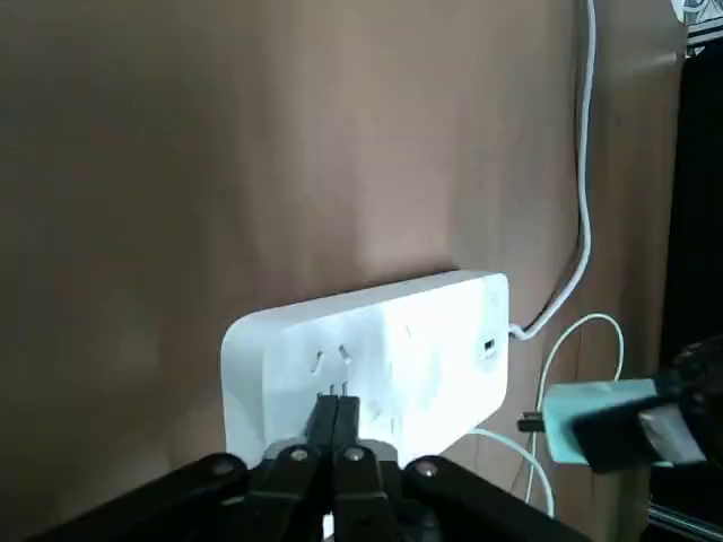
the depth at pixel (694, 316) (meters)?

0.992 m.

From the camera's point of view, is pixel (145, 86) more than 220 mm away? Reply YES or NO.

NO.

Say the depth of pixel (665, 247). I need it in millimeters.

1004 mm.

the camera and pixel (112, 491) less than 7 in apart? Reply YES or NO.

YES.

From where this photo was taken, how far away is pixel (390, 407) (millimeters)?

190 mm.

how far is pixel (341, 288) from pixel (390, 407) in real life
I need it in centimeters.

5.7 cm.

